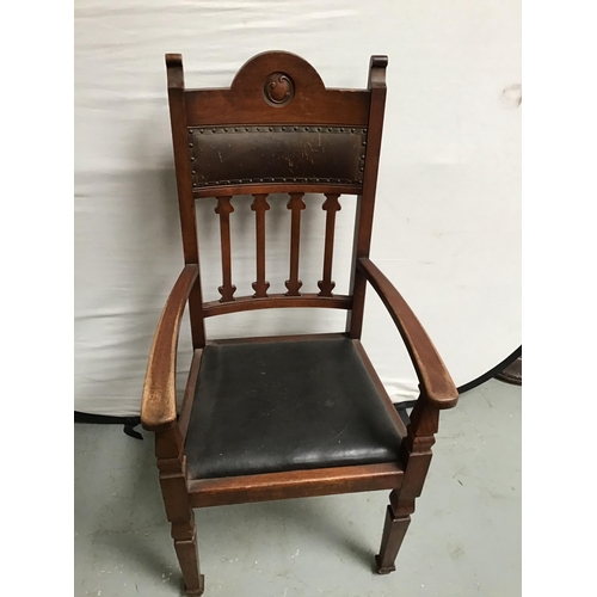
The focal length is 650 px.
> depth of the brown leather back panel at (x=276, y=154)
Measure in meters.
1.633 meters.
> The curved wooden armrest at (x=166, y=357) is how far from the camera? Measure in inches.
52.9 inches.
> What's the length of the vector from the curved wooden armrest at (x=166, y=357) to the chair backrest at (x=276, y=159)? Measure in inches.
23.6 inches.
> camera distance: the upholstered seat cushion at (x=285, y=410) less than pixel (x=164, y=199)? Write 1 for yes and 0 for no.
1
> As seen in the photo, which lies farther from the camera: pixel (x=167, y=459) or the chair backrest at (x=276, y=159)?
The chair backrest at (x=276, y=159).
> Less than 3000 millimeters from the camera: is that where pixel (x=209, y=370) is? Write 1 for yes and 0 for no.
1
